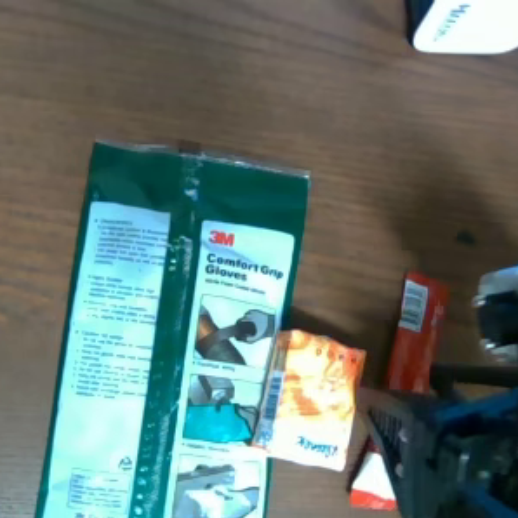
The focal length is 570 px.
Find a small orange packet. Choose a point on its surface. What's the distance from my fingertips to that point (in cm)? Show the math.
Where the fingertips would meet: at (205, 513), depth ≈ 9.5 cm
Small orange packet: at (308, 400), depth ≈ 32.9 cm
Ahead = object depth - fingertip depth = 32.9 - 9.5 = 23.4 cm
Right of the fingertips ≈ 5.8 cm
Down from the fingertips ≈ 1.7 cm
Total distance = √(ahead² + right² + down²) = √(23.4² + 5.8² + 1.7²) = 24.2 cm
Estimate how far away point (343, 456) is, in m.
0.332
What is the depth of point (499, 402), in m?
0.256
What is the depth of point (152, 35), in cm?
37.0
